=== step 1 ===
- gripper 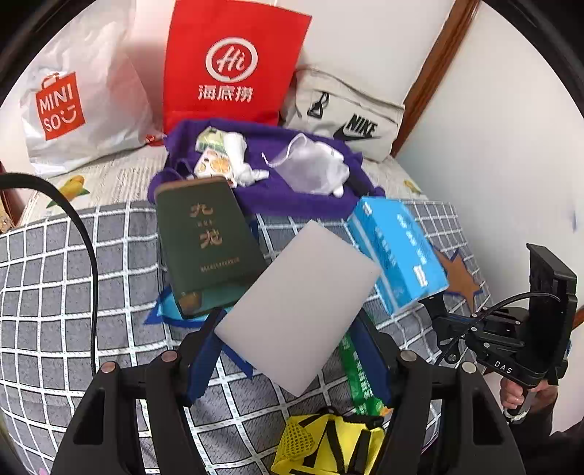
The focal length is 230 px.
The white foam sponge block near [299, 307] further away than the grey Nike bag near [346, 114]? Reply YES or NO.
NO
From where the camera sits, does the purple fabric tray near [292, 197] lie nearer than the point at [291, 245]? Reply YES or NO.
NO
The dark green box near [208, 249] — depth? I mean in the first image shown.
~167mm
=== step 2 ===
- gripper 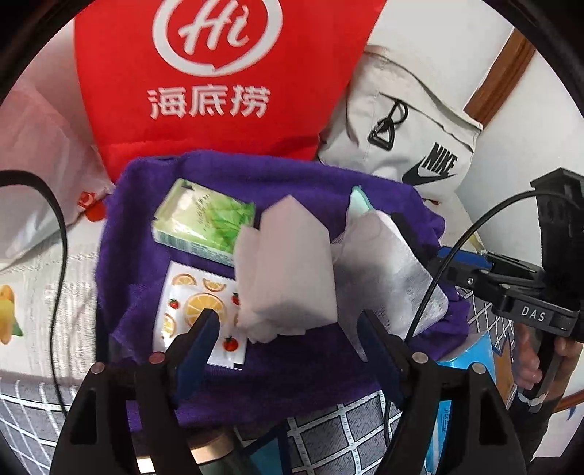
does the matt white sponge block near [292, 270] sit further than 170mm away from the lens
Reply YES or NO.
NO
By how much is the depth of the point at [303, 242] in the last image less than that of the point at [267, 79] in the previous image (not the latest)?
157mm
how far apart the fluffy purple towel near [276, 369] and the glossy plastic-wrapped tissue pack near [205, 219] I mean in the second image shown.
~120mm
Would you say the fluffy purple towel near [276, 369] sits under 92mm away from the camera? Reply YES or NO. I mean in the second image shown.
NO
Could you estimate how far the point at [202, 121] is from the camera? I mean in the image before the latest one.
~329mm
